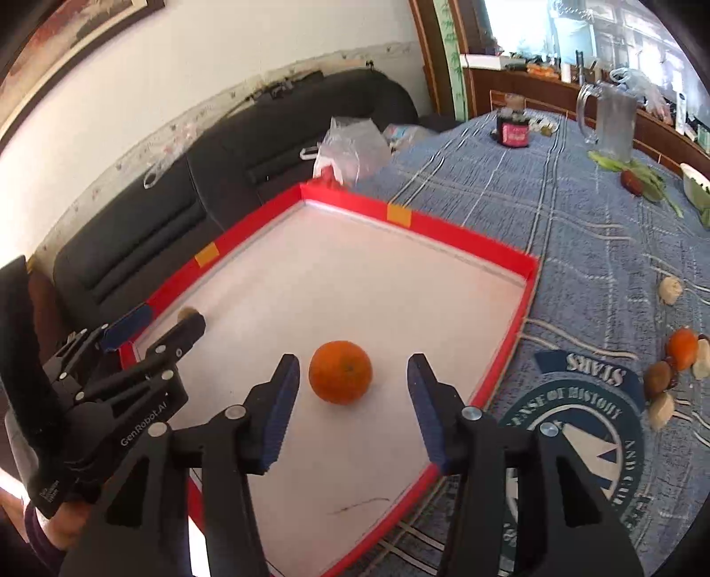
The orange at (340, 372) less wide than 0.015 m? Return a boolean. false
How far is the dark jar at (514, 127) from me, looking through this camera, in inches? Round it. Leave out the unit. 12
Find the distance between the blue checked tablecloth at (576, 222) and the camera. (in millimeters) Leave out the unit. 206
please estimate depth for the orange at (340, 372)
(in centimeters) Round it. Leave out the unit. 13
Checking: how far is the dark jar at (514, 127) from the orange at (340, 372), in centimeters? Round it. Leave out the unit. 43
